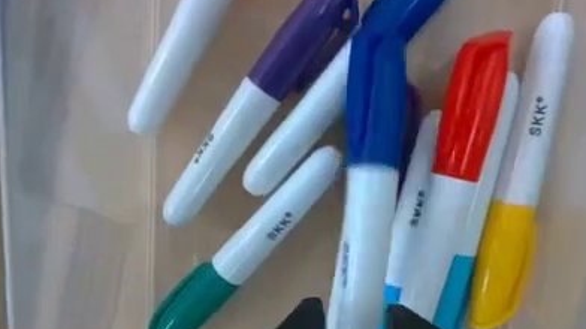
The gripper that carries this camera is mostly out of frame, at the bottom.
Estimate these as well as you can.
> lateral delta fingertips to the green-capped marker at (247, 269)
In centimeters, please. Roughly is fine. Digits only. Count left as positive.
3
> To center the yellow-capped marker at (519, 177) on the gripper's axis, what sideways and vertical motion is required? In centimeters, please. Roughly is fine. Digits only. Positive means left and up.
-5, 3
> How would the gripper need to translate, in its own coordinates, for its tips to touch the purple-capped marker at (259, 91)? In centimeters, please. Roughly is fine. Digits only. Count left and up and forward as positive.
3, 5, 4
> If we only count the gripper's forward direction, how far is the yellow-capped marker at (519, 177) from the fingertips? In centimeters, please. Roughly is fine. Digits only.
3
